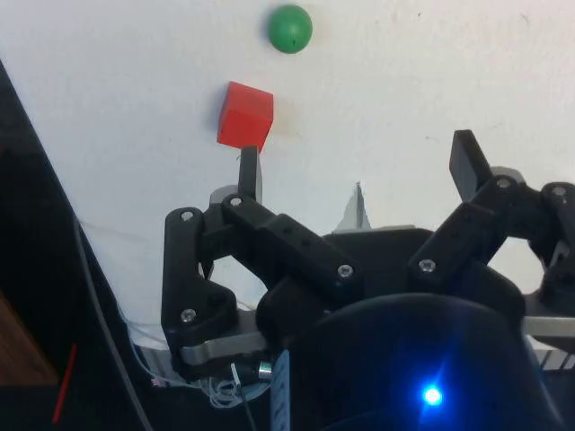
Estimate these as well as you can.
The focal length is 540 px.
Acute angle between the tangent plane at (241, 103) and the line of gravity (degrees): 2°
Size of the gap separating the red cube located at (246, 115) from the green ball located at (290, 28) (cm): 6.6 cm
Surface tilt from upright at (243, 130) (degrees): 88°
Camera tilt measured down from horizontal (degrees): 45°
